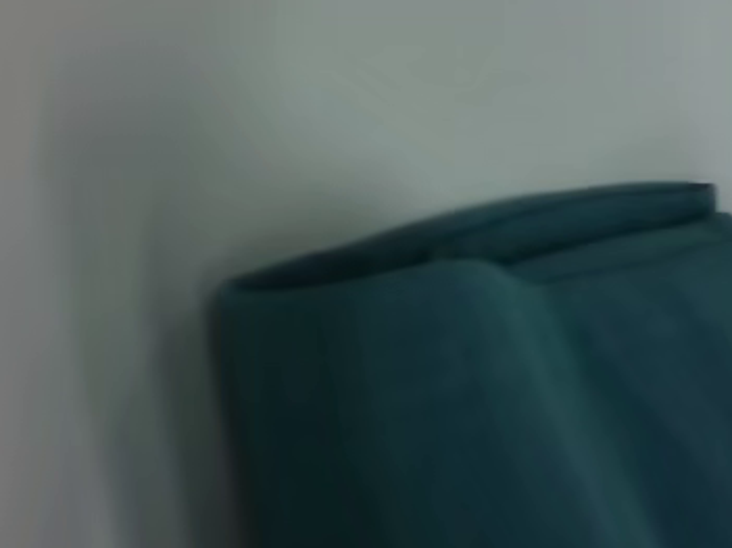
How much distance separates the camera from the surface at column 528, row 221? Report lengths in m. 0.304 meters.
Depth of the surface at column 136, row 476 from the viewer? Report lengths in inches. 7.8 inches.
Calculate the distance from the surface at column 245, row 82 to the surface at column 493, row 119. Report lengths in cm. 9.3 centimeters.
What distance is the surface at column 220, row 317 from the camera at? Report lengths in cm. 21.3 centimeters.
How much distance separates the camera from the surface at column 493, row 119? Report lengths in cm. 30.4 centimeters.
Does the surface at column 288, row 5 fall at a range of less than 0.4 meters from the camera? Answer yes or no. Yes.
